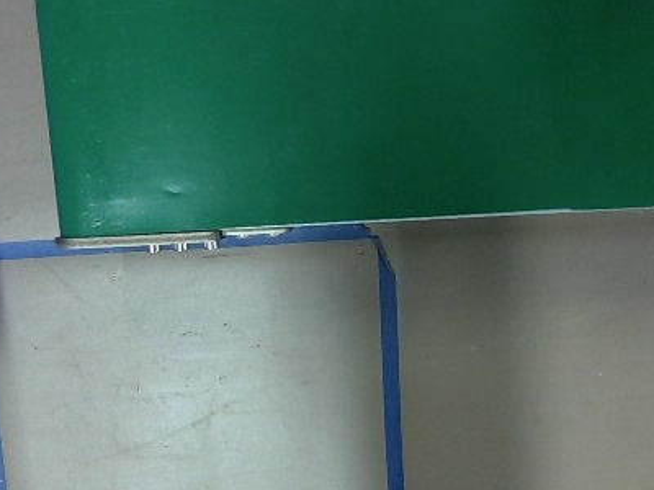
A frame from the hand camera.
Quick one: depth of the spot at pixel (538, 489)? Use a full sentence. The picture puts the spot at pixel (538, 489) at a depth of 0.457m.
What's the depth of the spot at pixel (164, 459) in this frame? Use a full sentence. Looking through the camera, the spot at pixel (164, 459) is about 0.455m away.
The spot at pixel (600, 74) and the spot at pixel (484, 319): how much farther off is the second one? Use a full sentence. The depth of the spot at pixel (484, 319) exceeds that of the spot at pixel (600, 74) by 0.081m.
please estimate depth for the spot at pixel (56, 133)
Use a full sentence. Measured from the camera, the spot at pixel (56, 133) is 0.368m away.
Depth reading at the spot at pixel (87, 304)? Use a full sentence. The z-distance from the camera to the spot at pixel (87, 304) is 0.446m.
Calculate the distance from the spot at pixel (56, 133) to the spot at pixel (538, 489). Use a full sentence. From the spot at pixel (56, 133) to the spot at pixel (538, 489) it is 0.342m.
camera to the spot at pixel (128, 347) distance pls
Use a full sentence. Along the camera's viewing axis, the spot at pixel (128, 347) is 0.448m out.
